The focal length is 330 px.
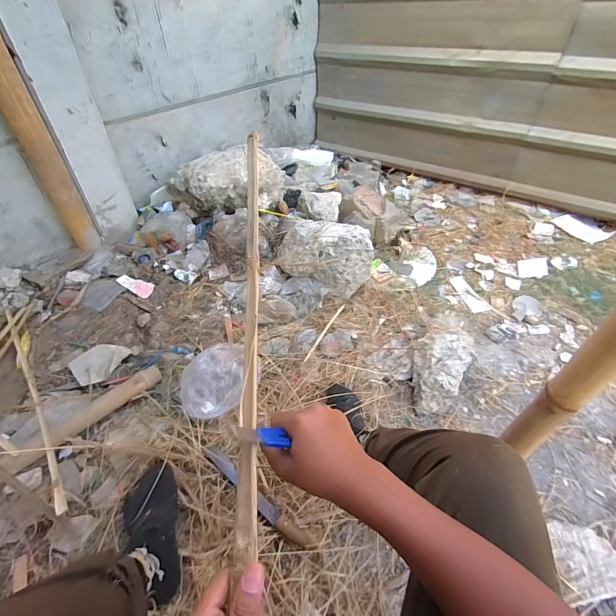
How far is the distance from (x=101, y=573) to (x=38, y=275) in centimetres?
112.4

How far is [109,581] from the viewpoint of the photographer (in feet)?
1.473

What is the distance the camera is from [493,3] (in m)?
1.363

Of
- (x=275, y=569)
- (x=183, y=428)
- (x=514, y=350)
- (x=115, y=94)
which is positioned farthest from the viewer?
(x=115, y=94)

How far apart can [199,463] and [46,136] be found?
110.4 centimetres

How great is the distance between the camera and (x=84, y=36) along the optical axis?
1061mm

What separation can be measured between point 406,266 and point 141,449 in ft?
3.586

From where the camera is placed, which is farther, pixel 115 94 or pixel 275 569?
pixel 115 94

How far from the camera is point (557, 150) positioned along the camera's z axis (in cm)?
146.2

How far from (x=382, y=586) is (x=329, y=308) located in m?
0.763

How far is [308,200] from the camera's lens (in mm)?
1419

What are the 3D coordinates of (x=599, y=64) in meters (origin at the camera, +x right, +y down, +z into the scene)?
(1.042, -0.870, 1.181)

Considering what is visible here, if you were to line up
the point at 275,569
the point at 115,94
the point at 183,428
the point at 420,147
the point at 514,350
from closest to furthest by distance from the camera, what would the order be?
the point at 275,569, the point at 183,428, the point at 514,350, the point at 115,94, the point at 420,147

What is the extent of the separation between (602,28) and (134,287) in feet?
6.311

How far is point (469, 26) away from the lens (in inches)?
57.16

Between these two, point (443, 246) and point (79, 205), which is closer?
point (79, 205)

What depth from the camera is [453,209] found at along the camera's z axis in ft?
5.347

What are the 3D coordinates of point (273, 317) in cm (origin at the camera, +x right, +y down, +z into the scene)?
(-11.3, 3.2, 109.4)

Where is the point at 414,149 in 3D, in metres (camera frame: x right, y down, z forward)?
(0.606, -0.900, 1.875)

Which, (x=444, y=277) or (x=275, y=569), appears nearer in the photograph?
(x=275, y=569)

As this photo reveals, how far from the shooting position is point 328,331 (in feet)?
3.515

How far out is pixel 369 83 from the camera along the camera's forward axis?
1757 mm

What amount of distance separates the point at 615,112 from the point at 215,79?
5.252 feet
